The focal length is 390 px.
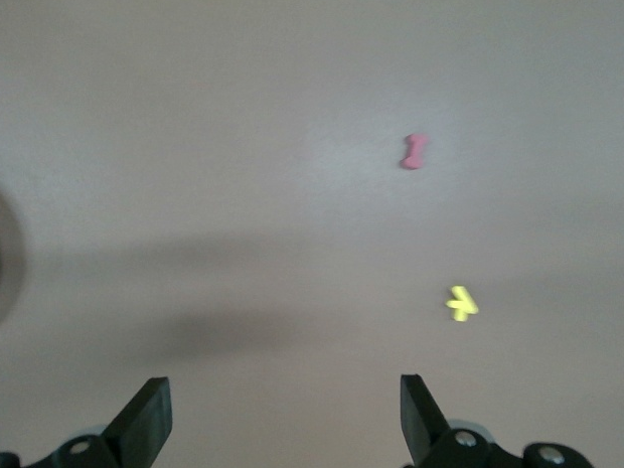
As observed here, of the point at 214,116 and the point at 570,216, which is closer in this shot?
the point at 214,116

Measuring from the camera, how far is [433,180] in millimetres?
375

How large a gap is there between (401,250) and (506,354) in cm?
15.9

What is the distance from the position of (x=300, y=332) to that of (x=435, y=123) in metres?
0.239

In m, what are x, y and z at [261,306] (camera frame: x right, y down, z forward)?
(-0.049, 0.070, 0.377)

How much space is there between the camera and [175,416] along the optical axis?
383 mm

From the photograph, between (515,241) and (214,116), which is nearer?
(214,116)

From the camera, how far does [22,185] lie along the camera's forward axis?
351 mm

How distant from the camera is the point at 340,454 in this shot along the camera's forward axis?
0.399 m

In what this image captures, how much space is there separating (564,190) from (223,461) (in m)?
0.437

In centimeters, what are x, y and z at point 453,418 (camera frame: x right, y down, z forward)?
(14.7, 19.2, 40.2)

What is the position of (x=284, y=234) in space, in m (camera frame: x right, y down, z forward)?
(-0.026, 0.000, 0.371)

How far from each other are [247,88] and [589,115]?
1.082ft

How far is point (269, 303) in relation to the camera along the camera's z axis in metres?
0.377

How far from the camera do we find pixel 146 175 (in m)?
0.357

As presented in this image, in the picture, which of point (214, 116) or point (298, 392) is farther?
point (298, 392)

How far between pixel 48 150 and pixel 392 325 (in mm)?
361

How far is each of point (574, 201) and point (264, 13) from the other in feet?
1.141

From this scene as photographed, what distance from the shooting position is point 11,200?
1.154 ft

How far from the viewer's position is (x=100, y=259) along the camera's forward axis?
1.190 feet

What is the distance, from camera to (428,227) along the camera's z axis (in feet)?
1.244
